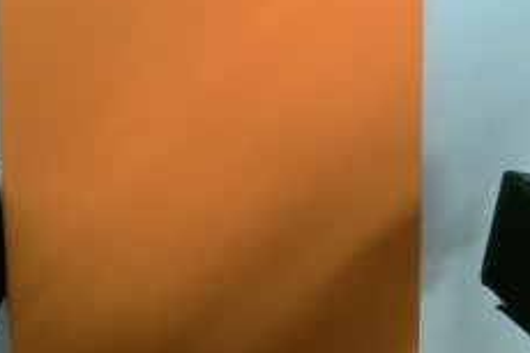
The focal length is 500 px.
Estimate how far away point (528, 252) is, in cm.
7.9
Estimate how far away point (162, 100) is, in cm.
7.8
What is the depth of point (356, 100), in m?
0.082
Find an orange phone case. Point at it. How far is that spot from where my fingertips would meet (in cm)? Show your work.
Where the fingertips would meet: at (259, 200), depth ~ 11.2 cm
Orange phone case: at (208, 35), depth ~ 7.8 cm
Ahead = object depth - fingertip depth = 7.8 - 11.2 = -3.4 cm
Right of the fingertips ~ -1.1 cm
Down from the fingertips ~ -2.6 cm
Distance = sqrt(ahead**2 + right**2 + down**2) = sqrt((-3.4)**2 + (-1.1)**2 + (-2.6)**2) = 4.4 cm
